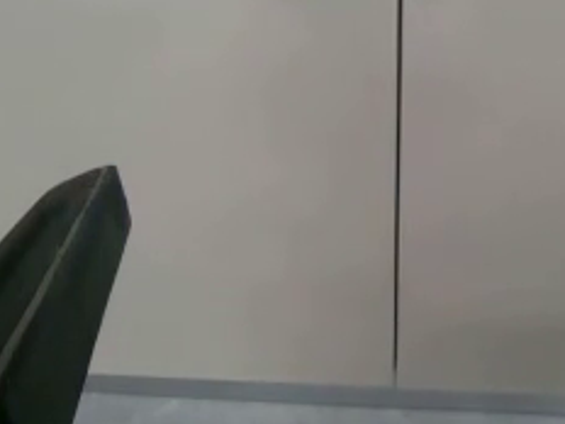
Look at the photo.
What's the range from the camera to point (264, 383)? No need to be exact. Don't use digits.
seven hundred ninety-five millimetres

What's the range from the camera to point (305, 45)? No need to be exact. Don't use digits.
four hundred sixty-six millimetres

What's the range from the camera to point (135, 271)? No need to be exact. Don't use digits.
six hundred nineteen millimetres

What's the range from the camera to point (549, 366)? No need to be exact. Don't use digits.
six hundred fifty millimetres

